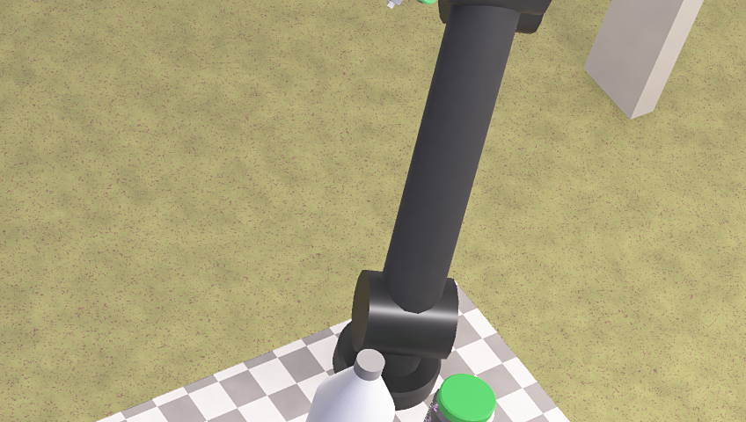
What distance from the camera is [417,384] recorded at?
2.590 meters

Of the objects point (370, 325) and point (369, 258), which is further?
point (369, 258)

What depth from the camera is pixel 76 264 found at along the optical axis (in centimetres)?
381.3

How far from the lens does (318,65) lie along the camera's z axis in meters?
4.290

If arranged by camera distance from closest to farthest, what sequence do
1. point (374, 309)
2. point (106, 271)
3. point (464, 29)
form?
point (464, 29), point (374, 309), point (106, 271)

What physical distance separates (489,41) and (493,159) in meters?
1.921

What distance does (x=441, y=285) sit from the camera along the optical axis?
8.228ft

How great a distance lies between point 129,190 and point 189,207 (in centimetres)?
11.4

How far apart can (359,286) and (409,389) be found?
0.456ft

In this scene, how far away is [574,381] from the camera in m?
3.892

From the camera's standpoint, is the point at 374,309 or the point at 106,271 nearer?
the point at 374,309

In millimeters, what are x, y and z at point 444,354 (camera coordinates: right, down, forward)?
(85, 170, 2547)

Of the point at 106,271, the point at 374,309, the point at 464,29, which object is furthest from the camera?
the point at 106,271

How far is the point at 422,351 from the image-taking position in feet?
8.324

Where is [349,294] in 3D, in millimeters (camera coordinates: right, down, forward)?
(-42, 152, 3908)

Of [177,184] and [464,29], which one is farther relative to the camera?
[177,184]

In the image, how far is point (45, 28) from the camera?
4.187m

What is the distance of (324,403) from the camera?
2273mm

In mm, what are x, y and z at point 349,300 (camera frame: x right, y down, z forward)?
(-42, 161, 3900)

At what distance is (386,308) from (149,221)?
4.838ft

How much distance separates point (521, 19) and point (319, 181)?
5.278ft

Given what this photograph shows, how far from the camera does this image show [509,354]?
2.701 meters

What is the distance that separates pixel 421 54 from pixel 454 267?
0.566 metres
